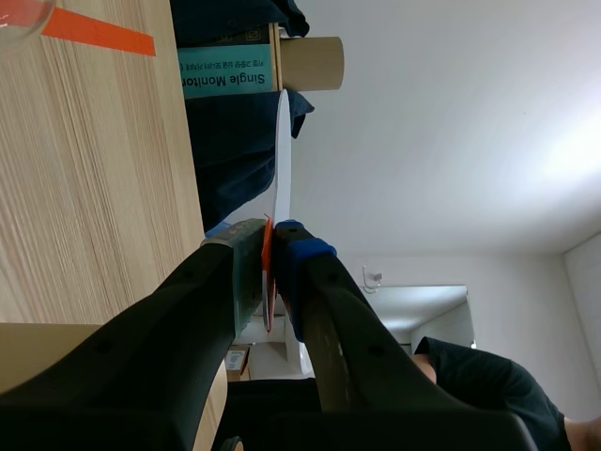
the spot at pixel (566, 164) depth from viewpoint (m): 1.54
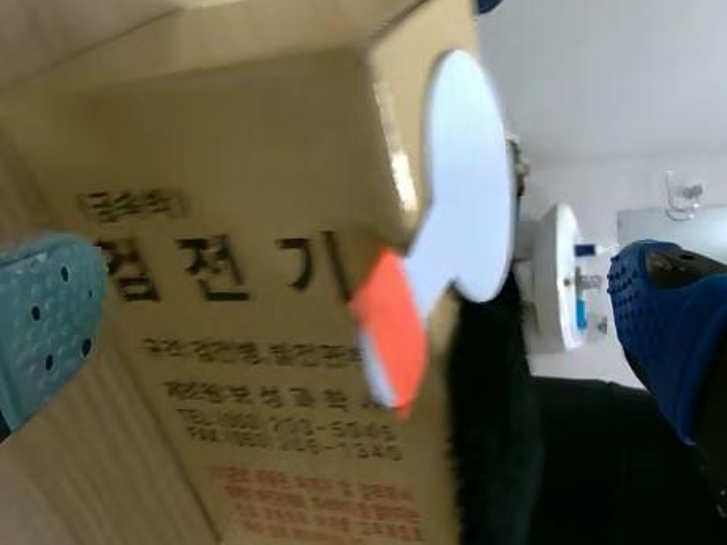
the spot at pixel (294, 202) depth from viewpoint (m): 0.14
